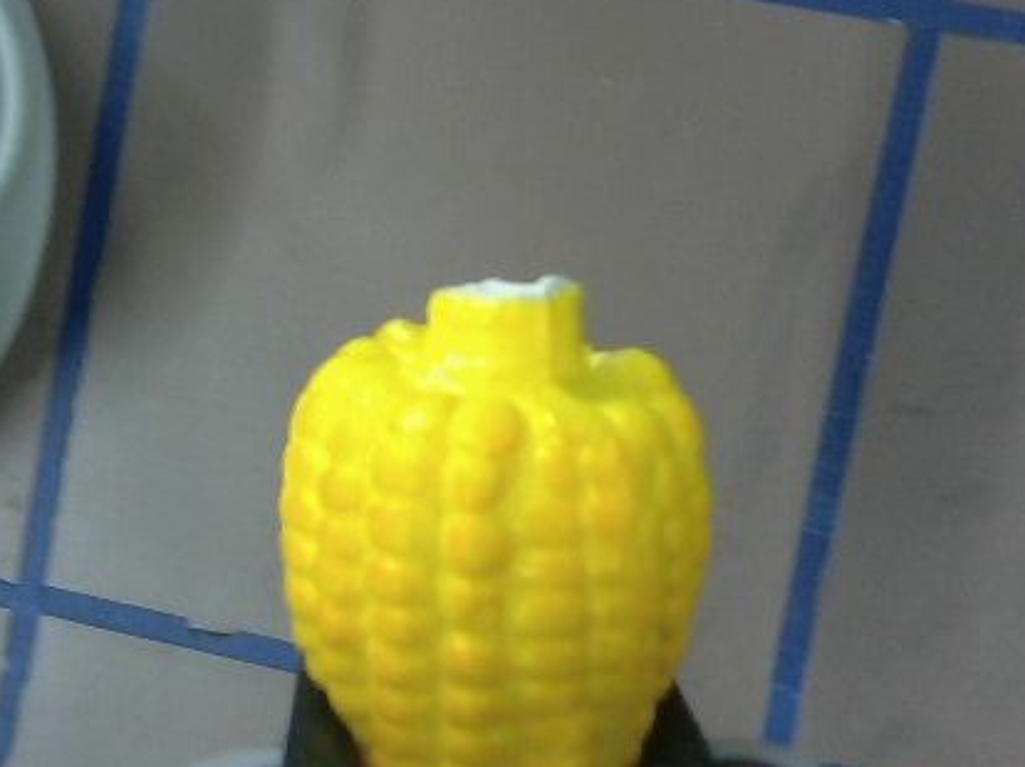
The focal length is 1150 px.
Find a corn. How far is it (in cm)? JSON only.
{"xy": [498, 501], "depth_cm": 11.7}
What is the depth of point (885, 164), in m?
0.35
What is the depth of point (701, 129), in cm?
35.2
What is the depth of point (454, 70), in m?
0.36
